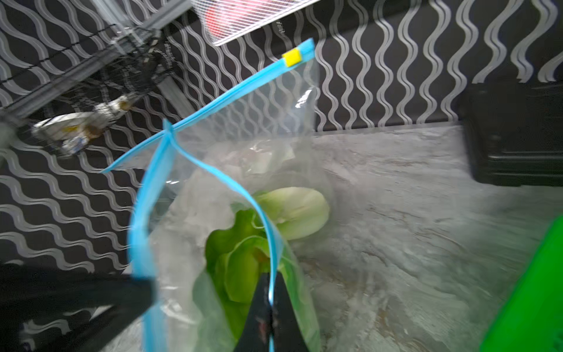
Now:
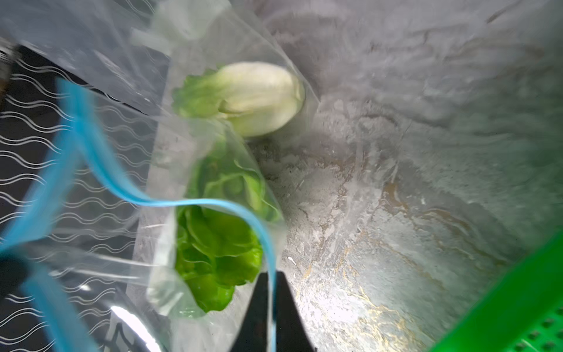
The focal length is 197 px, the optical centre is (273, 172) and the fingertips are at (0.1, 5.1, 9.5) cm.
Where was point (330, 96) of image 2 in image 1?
[341, 228]
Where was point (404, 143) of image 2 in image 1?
[391, 280]
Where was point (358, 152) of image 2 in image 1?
[359, 277]
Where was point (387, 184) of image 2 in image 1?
[380, 310]
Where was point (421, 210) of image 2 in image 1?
[405, 338]
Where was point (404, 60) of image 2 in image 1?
[390, 224]
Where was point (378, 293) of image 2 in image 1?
out of view
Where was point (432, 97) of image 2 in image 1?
[409, 255]
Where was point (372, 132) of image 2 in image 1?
[370, 265]
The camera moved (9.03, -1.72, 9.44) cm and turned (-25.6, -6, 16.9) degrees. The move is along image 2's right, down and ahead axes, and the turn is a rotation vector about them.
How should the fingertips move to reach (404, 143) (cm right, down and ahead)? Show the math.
In image 1: (391, 280)
Lens distortion: small
Without the rotation = (391, 280) rotated by (25.6, 6, -16.9) degrees = (422, 148)
Parallax in x = 422 - 404 = 18 px
Pixels from centre = 422 - 273 = 149 px
Depth = (focal length * move right - pixels from centre * move ahead) / parallax = (197 * 9.03 - 149 * 9.44) / 18 = (1778.91 - 1406.56) / 18 = 372.35 / 18 = 20.7 cm
Right of the camera = (x - centre x) * depth / focal length = (404 - 273) * 20.7 / 197 = 13.8 cm
Down from the camera = (y - centre y) * depth / focal length = (143 - 172) * 20.7 / 197 = -3.0 cm
Offset = (right, down, depth) - fingertips = (13.8, -3.0, 20.7) - (0.1, 5.1, 9.5) = (13.7, -8.1, 11.2) cm
Would the fingertips close on that exact spot? no
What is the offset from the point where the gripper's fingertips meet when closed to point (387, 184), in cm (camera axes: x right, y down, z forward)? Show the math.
In image 1: (380, 310)
Lens distortion: small
Without the rotation = (380, 310) rotated by (25.6, 6, -16.9) degrees = (411, 176)
Parallax in x = 411 - 387 = 24 px
Pixels from centre = 411 - 273 = 138 px
Depth = (focal length * move right - pixels from centre * move ahead) / parallax = (197 * 9.03 - 138 * 9.44) / 24 = (1778.91 - 1302.72) / 24 = 476.19 / 24 = 19.8 cm
Right of the camera = (x - centre x) * depth / focal length = (387 - 273) * 19.8 / 197 = 11.5 cm
Down from the camera = (y - centre y) * depth / focal length = (184 - 172) * 19.8 / 197 = 1.2 cm
Offset = (right, down, depth) - fingertips = (11.5, 1.2, 19.8) - (0.1, 5.1, 9.5) = (11.4, -3.9, 10.3) cm
Would the fingertips close on that exact spot? no
